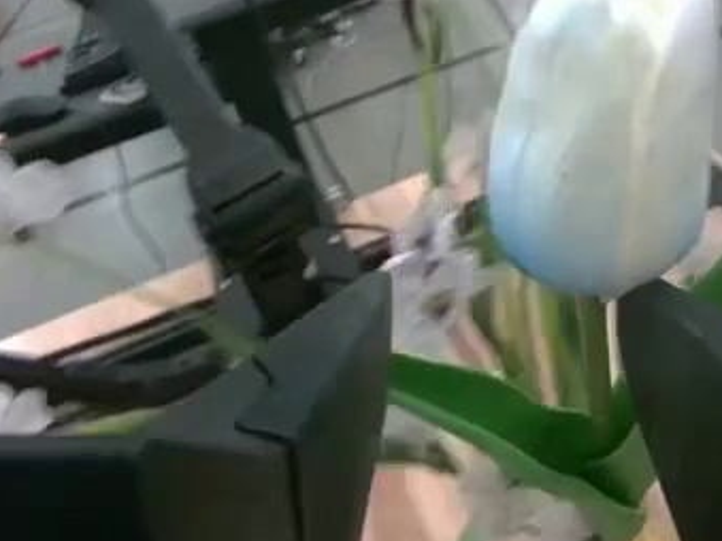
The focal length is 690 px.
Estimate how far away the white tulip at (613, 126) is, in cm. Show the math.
Actual size ≈ 3.1 cm
Edge pixels: (495, 119), (710, 132)
Apparent size = sqrt((710 - 495)^2 + (132 - 119)^2) = 215 px
Depth = focal length * actual size / apparent size = 690 * 3.1 / 215 = 9.9 cm
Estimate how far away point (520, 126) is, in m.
0.10
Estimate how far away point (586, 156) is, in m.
0.10
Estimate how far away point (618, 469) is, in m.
0.14
